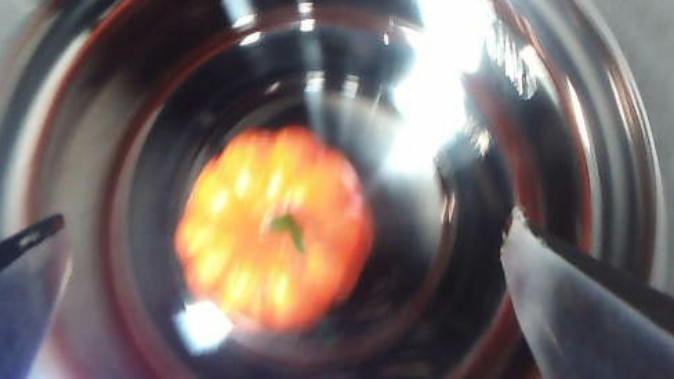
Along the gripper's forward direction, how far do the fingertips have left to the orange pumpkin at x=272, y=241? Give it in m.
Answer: 0.084 meters
